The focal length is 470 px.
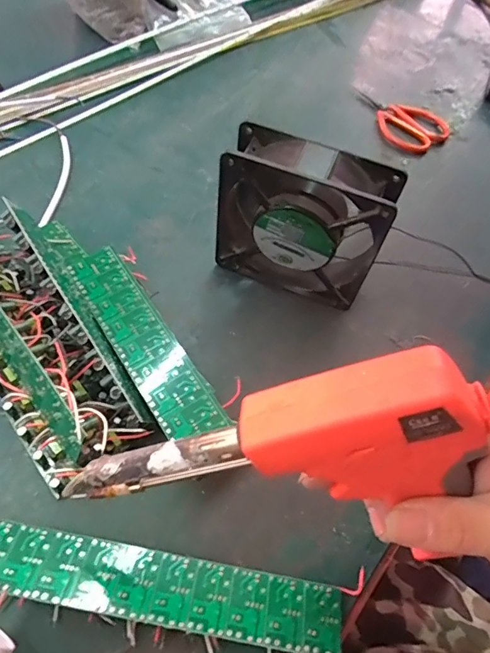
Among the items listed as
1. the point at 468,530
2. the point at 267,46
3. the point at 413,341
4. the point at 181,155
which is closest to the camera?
the point at 468,530

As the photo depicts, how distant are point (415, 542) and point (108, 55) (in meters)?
0.602

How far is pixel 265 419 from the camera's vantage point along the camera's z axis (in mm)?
182

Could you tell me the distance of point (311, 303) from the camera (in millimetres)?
395

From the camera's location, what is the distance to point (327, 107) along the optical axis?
21.16 inches

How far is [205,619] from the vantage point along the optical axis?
24.7 centimetres

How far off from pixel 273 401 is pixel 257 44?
0.614 metres

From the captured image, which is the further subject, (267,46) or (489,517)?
(267,46)

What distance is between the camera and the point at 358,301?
1.297ft

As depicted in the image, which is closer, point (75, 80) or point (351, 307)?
point (351, 307)

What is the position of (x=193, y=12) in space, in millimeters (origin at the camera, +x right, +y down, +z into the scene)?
(-68, -413, 619)

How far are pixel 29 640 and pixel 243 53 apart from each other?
25.62 inches

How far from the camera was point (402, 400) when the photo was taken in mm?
161

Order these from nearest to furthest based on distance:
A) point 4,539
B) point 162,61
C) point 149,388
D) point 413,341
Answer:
1. point 4,539
2. point 149,388
3. point 413,341
4. point 162,61

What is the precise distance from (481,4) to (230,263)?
708 millimetres

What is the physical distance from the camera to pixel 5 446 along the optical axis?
1.012 feet

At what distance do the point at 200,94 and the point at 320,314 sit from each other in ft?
1.062

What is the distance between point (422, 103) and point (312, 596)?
59.4cm

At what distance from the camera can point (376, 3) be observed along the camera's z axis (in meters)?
0.715

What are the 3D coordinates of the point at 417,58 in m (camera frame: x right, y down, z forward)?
(0.238, -0.368, 0.647)

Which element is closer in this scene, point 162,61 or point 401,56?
point 162,61

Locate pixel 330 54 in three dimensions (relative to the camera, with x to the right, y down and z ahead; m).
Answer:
(0.113, -0.361, 0.625)

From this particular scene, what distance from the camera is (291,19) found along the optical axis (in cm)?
68.3
